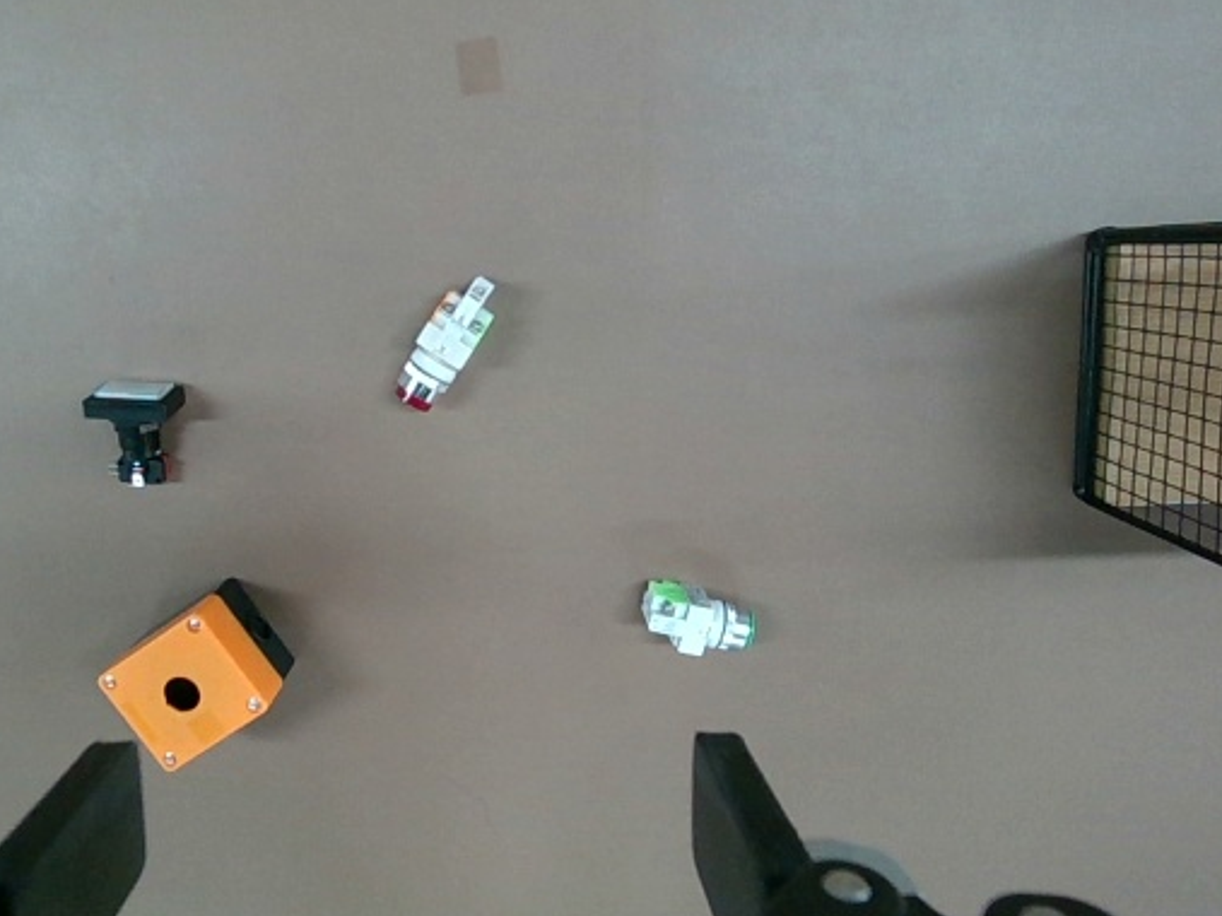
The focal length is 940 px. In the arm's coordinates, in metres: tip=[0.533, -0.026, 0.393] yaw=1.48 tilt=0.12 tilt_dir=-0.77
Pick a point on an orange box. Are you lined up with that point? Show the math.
Orange box: pixel (203, 678)
Going straight down, the gripper lands at: (515, 388)
Error right in the picture ≈ -0.178 m
Error up in the picture ≈ -0.157 m
Picture right, in the arm's axes = (cos(yaw), sin(yaw)) = (cos(1.48), sin(1.48)) = (0.091, 0.996)
Picture up, in the arm's axes = (-sin(yaw), cos(yaw)) = (-0.996, 0.091)
Move = error right · picture right + error up · picture up = -0.178 · (0.091, 0.996) + (-0.157) · (-0.996, 0.091) = (0.140, -0.192) m
Target = tip + move = (0.533, -0.026) + (0.140, -0.192) = (0.673, -0.218) m
Distance to move = √(0.140² + (-0.192)²) = 0.238 m
Lined up (within 0.02 m)? 0.238 ≥ 0.02, so no
